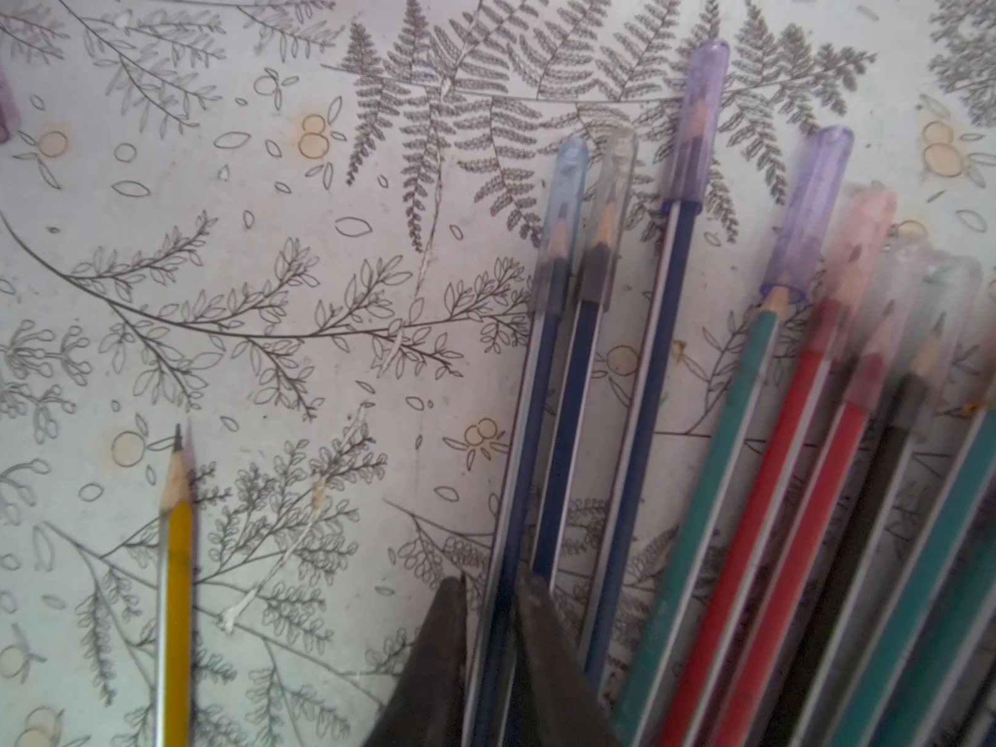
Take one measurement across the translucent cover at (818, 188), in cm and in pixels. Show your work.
True size ≈ 4.7 cm
Opposite edges: (785, 286), (839, 126)
Size in the image = √((839 - 785)² + (286 - 126)²) = 169 px
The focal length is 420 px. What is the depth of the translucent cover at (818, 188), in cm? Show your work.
Depth = focal length · true size / size in the image = 420 · 4.7 / 169 = 11.7 cm
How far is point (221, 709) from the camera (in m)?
0.104
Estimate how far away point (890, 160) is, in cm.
12.1
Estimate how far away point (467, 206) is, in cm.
12.1
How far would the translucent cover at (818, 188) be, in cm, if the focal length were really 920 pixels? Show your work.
Depth = focal length · true size / size in the image = 920 · 4.7 / 169 = 25.6 cm
